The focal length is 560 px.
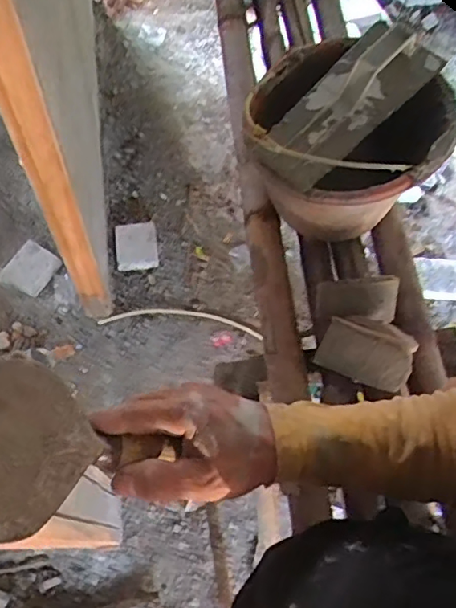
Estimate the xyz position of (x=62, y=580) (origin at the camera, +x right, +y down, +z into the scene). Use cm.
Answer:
(-63.0, 104.8, 215.3)

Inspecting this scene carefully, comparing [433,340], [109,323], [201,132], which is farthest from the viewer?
[201,132]

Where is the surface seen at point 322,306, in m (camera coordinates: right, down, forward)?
(0.132, 0.003, 0.784)

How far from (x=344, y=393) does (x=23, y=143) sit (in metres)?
1.16

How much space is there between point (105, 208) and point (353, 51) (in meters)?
2.02

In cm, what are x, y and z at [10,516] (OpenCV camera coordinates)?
(-11.0, 10.7, 28.5)

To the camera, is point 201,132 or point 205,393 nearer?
point 205,393

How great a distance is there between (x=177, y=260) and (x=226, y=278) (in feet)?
0.80

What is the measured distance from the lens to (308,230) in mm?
838

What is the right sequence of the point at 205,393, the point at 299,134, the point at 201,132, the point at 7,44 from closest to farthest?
1. the point at 205,393
2. the point at 299,134
3. the point at 7,44
4. the point at 201,132

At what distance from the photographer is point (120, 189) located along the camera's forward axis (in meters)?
2.74

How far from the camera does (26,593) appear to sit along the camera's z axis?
2128 mm

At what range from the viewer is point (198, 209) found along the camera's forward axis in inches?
107.82

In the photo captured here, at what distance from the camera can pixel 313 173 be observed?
26.41 inches

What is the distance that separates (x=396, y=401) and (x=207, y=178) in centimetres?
250.3

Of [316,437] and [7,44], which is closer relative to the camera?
[316,437]

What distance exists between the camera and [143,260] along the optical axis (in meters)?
2.58

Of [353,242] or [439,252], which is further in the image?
[439,252]

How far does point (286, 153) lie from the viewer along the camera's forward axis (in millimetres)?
619

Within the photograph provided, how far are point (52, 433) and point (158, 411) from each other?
6.8 cm

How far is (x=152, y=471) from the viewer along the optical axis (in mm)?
341

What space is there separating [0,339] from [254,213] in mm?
1919

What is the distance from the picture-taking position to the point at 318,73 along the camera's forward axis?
0.76m
